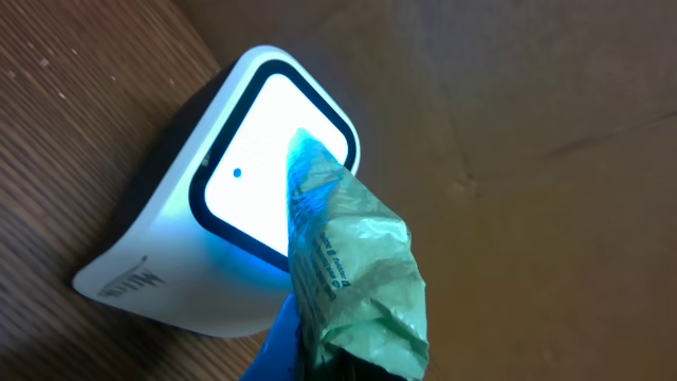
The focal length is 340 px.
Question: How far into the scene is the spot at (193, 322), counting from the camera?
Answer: 0.162 meters.

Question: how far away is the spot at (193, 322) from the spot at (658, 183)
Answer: 0.268 meters.

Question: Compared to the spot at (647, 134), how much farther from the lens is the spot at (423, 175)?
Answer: 0.064 meters.

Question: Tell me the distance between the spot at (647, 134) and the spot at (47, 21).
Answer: 0.320 meters.

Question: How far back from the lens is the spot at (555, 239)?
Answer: 0.241 meters.

